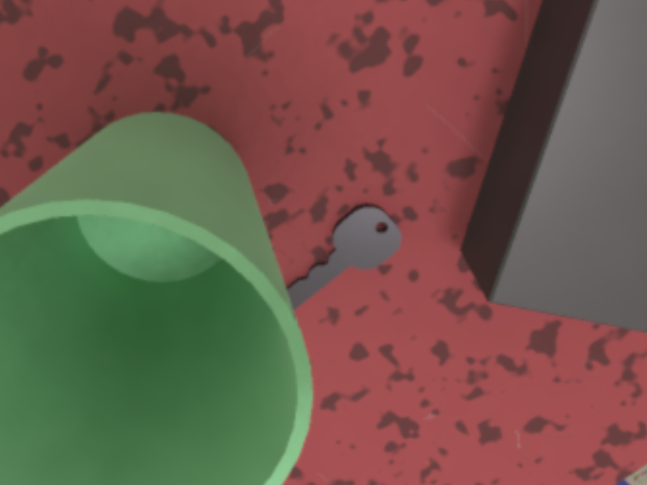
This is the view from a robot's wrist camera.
The distance between the lens and the box @ 626,136 is 23 cm.
The distance separating the key @ 350,250 and the cup @ 111,350 is roughly 8 cm.
The spot at 296,22 is at a depth of 25 cm.
As for the spot at 261,451 and the spot at 344,188, the farther away is the spot at 344,188.
